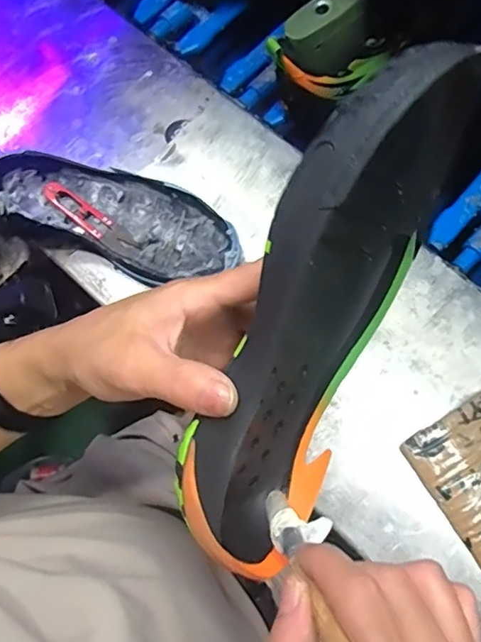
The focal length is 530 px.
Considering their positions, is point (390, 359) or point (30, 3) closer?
point (390, 359)

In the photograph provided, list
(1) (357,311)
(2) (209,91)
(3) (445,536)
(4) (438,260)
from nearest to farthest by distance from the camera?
1. (1) (357,311)
2. (3) (445,536)
3. (4) (438,260)
4. (2) (209,91)

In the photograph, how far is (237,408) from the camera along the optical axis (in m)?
0.258

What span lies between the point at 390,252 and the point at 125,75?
39.6 cm

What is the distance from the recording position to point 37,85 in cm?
55.6

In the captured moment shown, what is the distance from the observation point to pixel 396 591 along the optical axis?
8.43 inches

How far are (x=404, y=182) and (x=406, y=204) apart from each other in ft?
0.041

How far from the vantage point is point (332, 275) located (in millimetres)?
274

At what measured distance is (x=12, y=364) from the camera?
32.6 cm

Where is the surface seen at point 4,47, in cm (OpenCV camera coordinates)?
(-25.6, -29.7, 56.8)

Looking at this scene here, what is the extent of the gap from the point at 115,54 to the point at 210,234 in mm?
244

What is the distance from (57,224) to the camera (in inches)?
19.04

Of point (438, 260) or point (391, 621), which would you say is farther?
point (438, 260)

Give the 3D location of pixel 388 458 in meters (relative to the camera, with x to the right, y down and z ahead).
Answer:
(0.120, 0.112, 0.427)

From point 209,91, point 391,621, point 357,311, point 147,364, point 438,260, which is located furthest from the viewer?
point 209,91

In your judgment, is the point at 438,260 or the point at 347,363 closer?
the point at 347,363

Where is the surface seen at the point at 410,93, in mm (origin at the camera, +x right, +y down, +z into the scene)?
(65, -88, 199)

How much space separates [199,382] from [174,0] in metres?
0.544

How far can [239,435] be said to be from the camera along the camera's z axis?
257mm

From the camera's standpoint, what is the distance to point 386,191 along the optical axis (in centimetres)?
27.5

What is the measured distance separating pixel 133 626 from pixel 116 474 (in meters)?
0.234

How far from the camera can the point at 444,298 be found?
458mm

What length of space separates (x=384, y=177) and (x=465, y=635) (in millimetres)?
212
